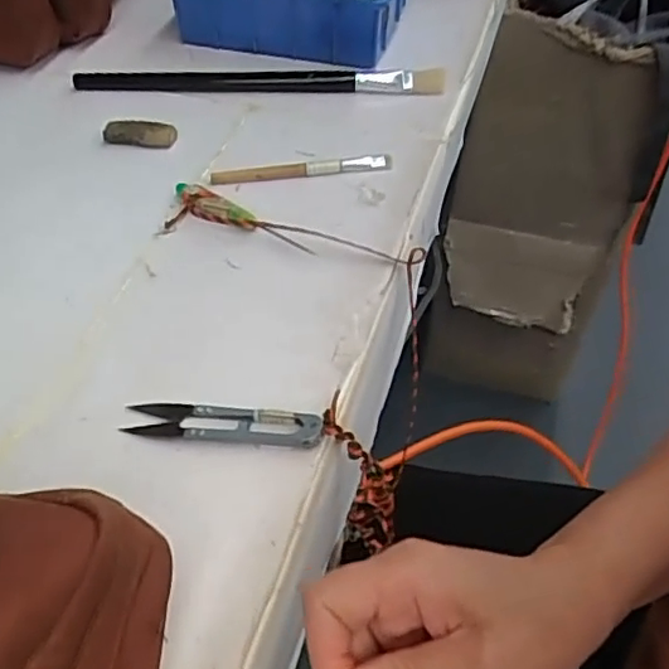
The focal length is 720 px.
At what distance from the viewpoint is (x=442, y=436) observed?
2.073ft

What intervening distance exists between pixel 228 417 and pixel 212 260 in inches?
4.98

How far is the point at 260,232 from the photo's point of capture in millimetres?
471

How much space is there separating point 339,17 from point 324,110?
0.084 m

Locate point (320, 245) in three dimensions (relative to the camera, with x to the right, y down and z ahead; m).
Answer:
(-0.009, -0.058, 0.461)

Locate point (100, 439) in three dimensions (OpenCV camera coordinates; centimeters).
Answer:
(-12.2, 5.4, 37.5)

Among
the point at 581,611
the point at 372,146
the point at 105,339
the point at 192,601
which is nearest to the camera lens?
the point at 581,611

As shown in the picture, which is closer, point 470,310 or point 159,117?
point 159,117

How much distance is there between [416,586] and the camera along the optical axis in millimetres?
269

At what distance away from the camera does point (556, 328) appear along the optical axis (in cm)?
113.3

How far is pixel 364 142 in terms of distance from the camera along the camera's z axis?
0.542 m

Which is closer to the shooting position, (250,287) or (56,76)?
(250,287)

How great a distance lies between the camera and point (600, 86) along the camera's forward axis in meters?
0.896

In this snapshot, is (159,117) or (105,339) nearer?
(105,339)

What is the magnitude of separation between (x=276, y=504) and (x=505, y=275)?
0.817m

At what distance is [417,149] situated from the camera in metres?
0.539

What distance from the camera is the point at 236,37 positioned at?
0.648 meters

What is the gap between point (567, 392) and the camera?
53.73 inches

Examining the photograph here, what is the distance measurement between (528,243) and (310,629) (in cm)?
87.2

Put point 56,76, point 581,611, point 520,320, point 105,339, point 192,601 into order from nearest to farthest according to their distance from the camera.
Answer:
point 581,611, point 192,601, point 105,339, point 56,76, point 520,320

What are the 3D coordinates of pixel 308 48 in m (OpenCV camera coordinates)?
(-0.023, -0.249, 0.621)

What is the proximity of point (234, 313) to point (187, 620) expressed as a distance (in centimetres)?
18.4

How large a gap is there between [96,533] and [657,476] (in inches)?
9.86
